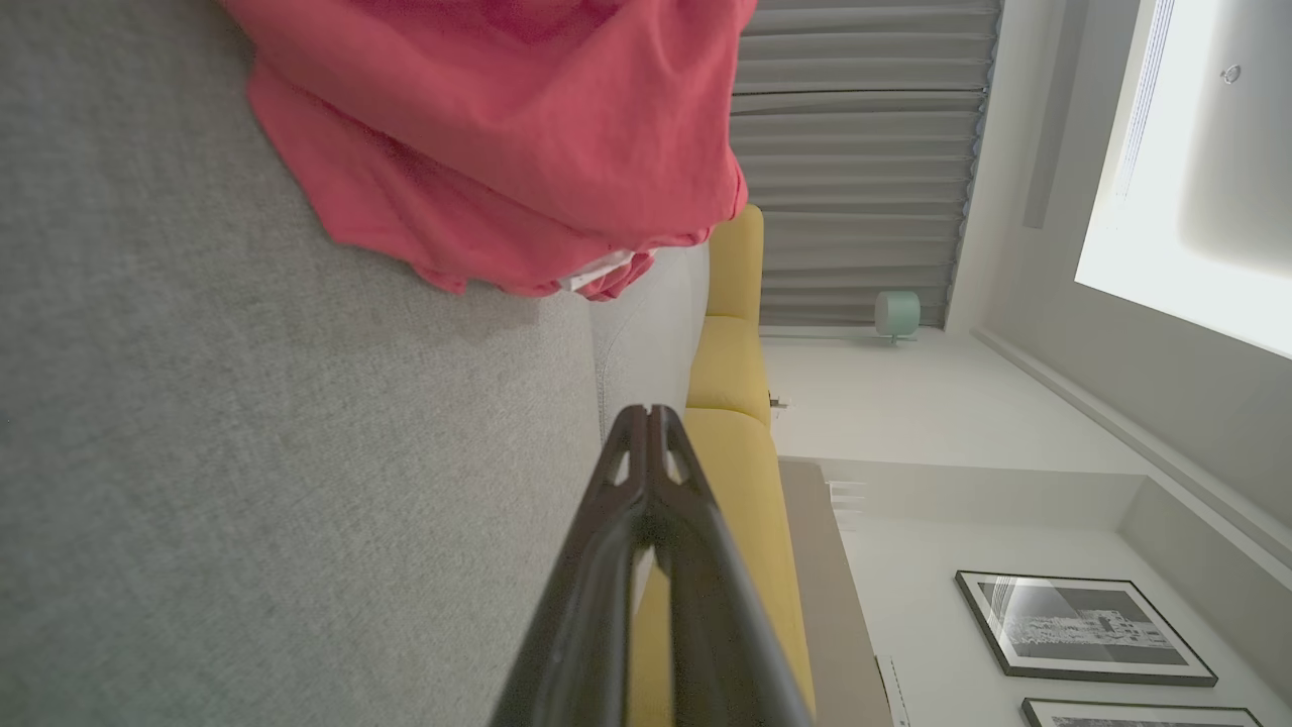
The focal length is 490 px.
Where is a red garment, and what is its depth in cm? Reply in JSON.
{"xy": [496, 129], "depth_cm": 10.4}
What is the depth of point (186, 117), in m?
0.103
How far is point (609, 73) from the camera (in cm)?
11.0
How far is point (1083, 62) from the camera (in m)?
2.522
